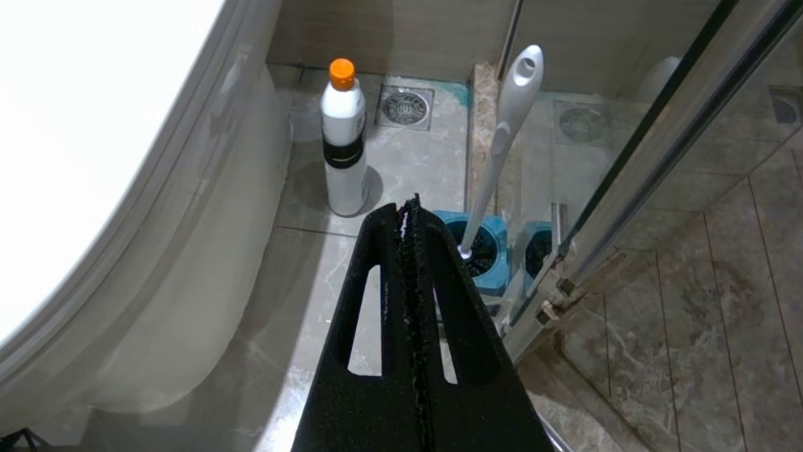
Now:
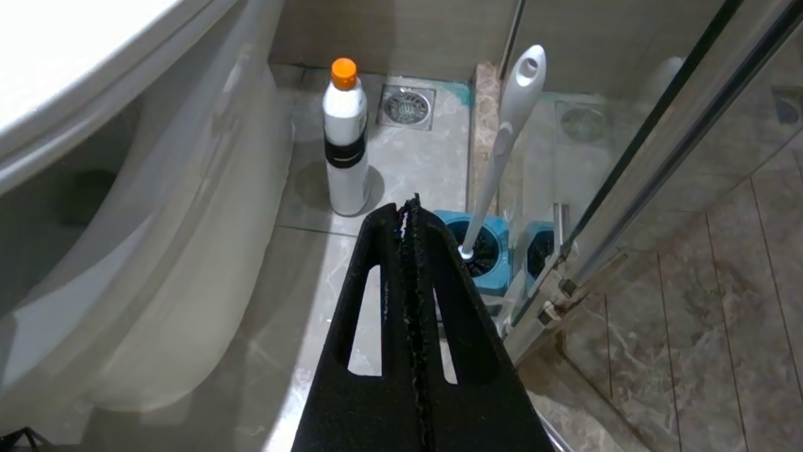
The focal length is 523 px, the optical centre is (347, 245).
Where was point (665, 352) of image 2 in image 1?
[664, 352]
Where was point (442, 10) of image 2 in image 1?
[440, 11]
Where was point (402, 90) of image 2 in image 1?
[401, 90]
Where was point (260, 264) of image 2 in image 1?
[258, 265]
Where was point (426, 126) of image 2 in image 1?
[425, 126]
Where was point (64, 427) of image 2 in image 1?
[63, 428]
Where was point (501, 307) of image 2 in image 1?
[500, 307]
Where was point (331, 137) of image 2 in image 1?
[329, 137]
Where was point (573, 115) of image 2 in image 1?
[571, 115]
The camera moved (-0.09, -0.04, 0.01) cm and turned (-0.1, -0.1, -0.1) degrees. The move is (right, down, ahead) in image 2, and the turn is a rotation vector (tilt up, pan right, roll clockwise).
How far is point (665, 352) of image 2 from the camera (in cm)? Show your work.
Match in image 1: (664, 352)
Lens distortion: small
Corrected for the turn = (664, 352) rotated by (0.1, 0.1, 0.1) degrees = (665, 352)
Shift in x = 665 - 665 = 0 px, too small to triangulate
Depth by eye ≈ 68.4 cm
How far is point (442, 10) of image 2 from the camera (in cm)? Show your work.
Match in image 1: (440, 11)
Lens distortion: small
Corrected for the turn = (440, 11) rotated by (0.1, 0.1, 0.1) degrees = (441, 10)
Shift in x = 441 - 442 = -1 px, too small to triangulate
Depth by eye ≈ 83.6 cm
